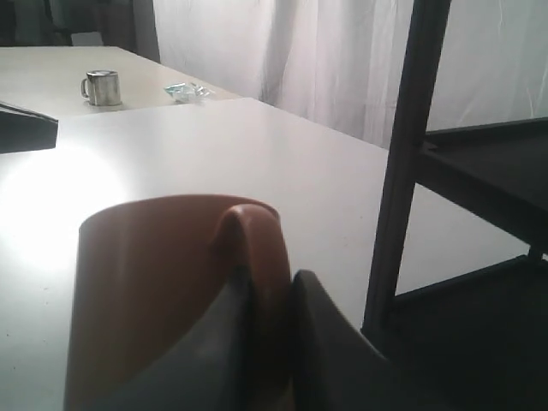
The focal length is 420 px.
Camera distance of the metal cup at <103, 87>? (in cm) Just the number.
110.9
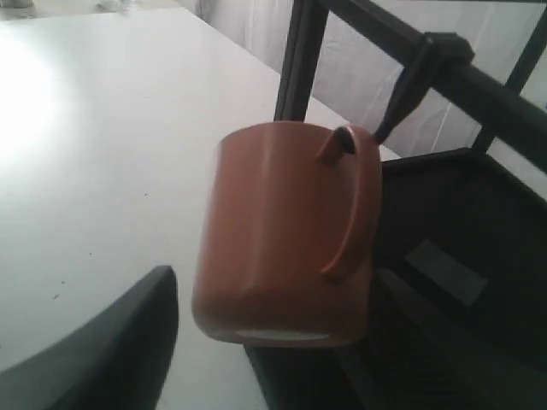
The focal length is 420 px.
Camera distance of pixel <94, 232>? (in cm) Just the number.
47.8
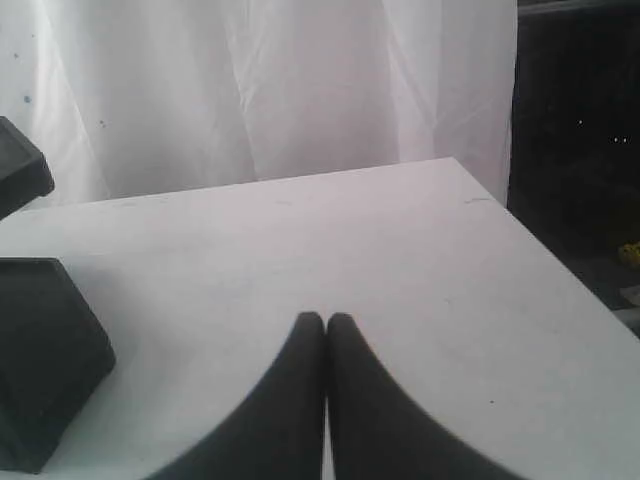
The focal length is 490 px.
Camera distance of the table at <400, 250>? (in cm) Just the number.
51.9
